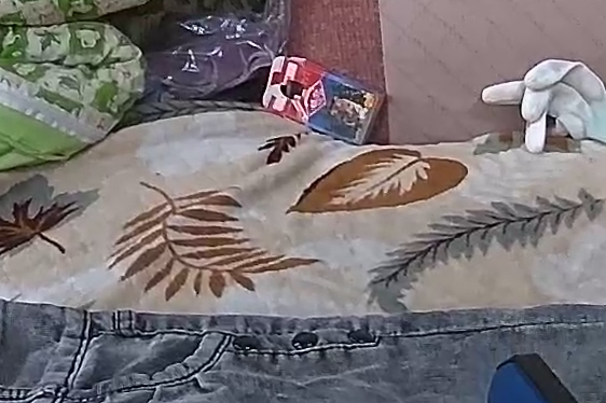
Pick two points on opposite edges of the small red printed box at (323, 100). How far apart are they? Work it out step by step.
Actual size ≈ 12.0 cm
Edge pixels: (268, 76), (374, 123)
Size in the image = √((374 − 268)² + (123 − 76)²) = 116 px
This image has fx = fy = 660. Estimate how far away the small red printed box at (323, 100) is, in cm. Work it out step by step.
Depth = focal length × actual size ÷ size in the image = 660 × 12.0 ÷ 116 = 68.3 cm
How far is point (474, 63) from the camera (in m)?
0.62
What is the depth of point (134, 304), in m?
0.43
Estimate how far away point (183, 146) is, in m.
0.62
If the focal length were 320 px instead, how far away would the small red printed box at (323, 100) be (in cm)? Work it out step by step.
Depth = focal length × actual size ÷ size in the image = 320 × 12.0 ÷ 116 = 33.1 cm
